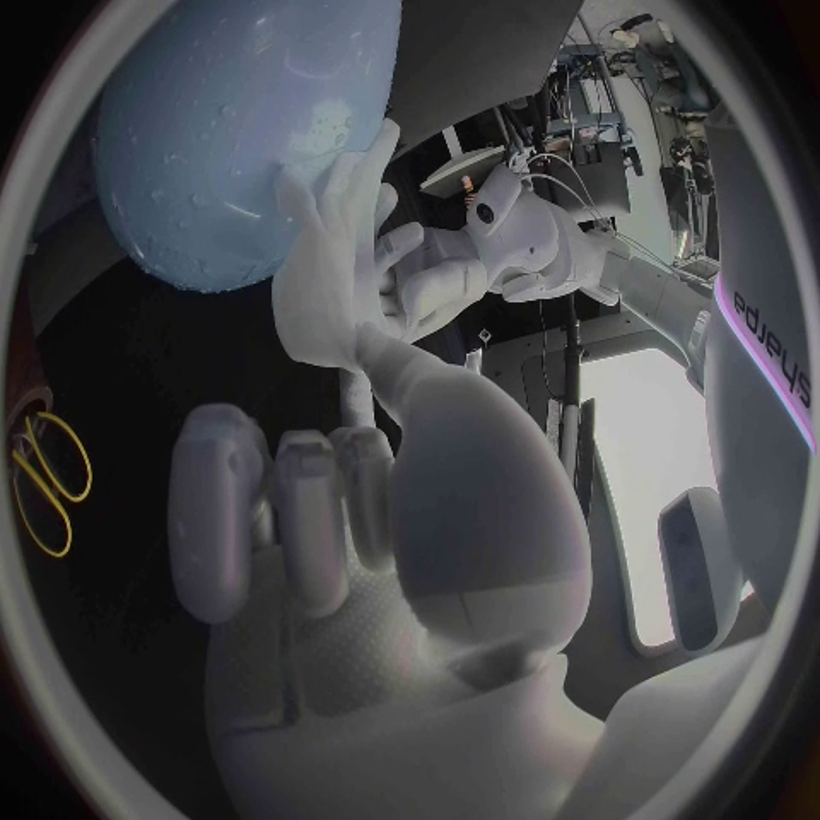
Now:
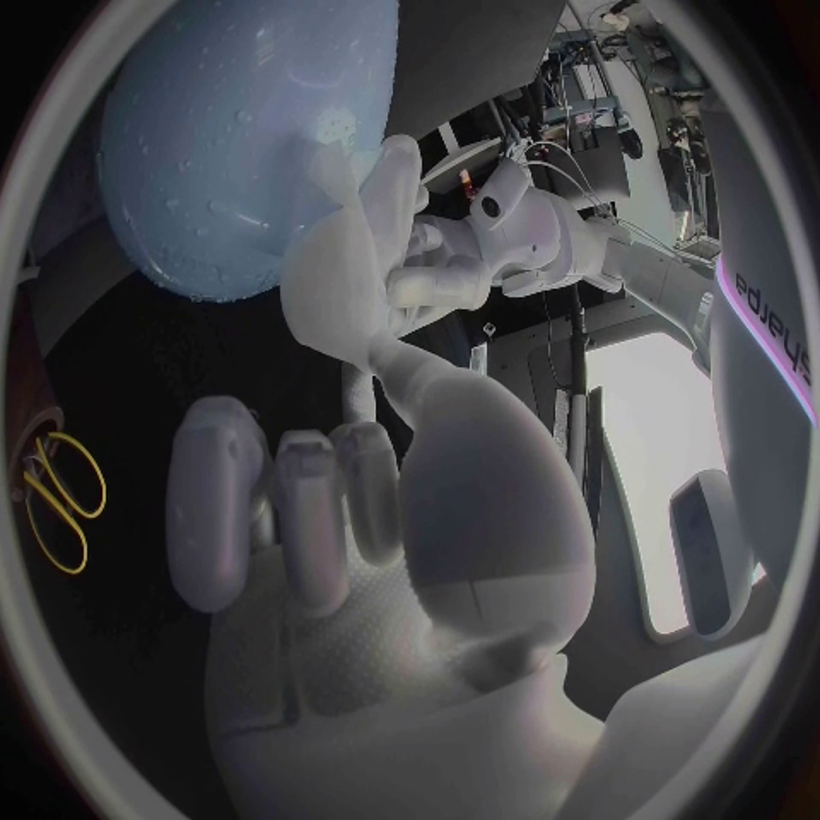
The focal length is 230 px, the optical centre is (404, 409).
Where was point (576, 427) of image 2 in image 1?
[568, 438]
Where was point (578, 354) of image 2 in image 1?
[572, 365]
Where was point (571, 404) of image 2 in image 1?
[563, 414]
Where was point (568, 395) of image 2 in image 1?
[560, 405]
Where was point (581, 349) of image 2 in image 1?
[575, 360]
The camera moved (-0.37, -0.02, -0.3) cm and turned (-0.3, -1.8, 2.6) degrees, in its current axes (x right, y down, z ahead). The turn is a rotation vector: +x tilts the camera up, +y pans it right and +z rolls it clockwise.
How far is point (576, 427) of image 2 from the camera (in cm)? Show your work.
Match in image 1: (568, 438)
Lens distortion: too large to triangulate
Estimated depth: about 48.2 cm
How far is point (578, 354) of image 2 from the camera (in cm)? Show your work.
Match in image 1: (572, 365)
Lens distortion: too large to triangulate
Estimated depth: about 52.4 cm
